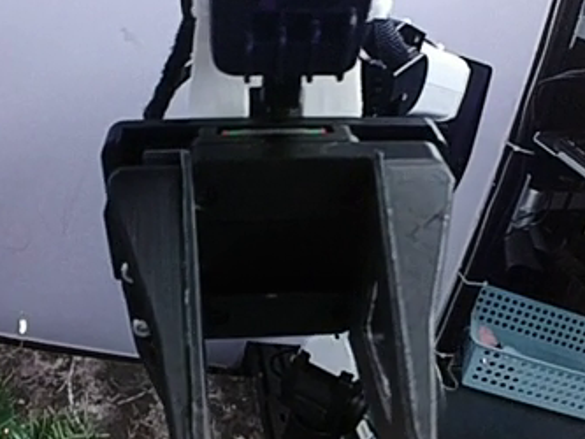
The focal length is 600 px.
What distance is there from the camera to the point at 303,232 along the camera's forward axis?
170mm

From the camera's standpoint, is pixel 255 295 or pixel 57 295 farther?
pixel 57 295

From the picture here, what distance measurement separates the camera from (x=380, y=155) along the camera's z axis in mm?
158

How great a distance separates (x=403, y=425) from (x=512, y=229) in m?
0.736

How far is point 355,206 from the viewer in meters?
0.166

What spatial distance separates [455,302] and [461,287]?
28mm

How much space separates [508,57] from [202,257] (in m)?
0.663

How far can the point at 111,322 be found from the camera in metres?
0.796

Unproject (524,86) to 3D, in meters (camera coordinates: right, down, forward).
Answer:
(0.304, -0.174, 0.739)

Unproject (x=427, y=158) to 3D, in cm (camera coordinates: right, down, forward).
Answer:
(3.7, -1.6, 16.0)

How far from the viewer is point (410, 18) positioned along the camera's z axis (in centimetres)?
68.6

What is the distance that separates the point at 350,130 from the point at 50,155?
0.604 m

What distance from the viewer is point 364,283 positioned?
0.174m

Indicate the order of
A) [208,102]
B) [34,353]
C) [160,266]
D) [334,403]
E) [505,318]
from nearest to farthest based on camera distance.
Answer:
[160,266] < [208,102] < [334,403] < [34,353] < [505,318]

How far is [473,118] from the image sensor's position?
1.623ft

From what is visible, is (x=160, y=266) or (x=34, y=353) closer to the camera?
(x=160, y=266)

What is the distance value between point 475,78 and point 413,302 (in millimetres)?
387

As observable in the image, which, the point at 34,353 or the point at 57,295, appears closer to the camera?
the point at 34,353

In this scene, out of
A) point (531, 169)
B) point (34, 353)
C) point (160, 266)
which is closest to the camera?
point (160, 266)

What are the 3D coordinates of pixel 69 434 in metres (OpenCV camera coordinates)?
(-0.139, 0.134, 0.342)

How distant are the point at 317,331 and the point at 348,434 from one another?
0.435 m

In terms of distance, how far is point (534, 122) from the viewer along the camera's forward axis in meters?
0.734

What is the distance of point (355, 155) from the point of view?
0.158 meters
